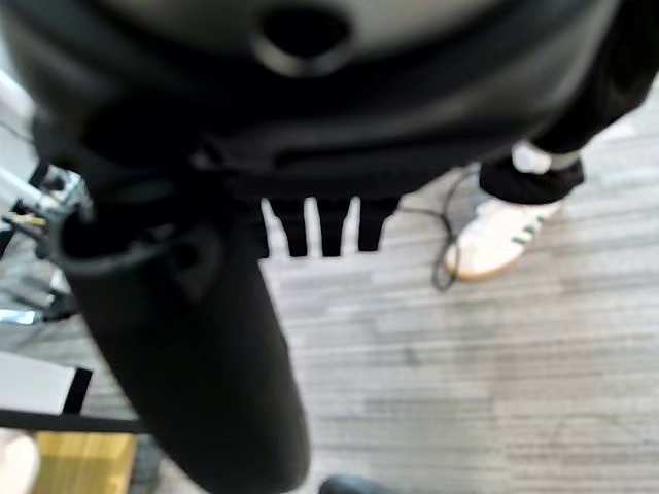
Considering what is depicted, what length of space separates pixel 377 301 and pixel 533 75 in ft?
1.89

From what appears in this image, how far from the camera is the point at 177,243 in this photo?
6.2 cm

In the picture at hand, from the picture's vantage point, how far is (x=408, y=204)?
2.232 feet

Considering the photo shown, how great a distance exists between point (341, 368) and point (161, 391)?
1.748 ft

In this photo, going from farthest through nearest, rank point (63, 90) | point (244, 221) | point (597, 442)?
point (597, 442)
point (244, 221)
point (63, 90)

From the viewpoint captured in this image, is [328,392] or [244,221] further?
[328,392]

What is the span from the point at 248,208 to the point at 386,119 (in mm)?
40

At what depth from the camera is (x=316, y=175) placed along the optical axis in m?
0.06

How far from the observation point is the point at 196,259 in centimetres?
6.5

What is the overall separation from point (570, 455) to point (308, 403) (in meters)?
0.40

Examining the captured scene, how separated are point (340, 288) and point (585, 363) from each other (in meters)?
0.42

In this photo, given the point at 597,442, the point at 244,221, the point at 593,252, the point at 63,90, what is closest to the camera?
the point at 63,90

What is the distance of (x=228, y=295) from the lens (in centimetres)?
7.3

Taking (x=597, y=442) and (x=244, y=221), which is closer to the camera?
(x=244, y=221)

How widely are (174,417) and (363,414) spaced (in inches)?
20.07

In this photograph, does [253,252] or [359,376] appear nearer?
[253,252]

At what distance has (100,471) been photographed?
0.52 metres

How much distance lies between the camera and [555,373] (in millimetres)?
461

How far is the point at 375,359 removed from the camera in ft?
1.83

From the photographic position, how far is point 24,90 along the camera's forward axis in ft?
0.16

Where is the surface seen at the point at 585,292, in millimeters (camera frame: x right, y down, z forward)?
(416, 56, 492)

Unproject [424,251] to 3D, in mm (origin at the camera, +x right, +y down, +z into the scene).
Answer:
(198, -12, 618)

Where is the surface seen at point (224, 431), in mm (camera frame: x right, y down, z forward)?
(-28, 48, 85)
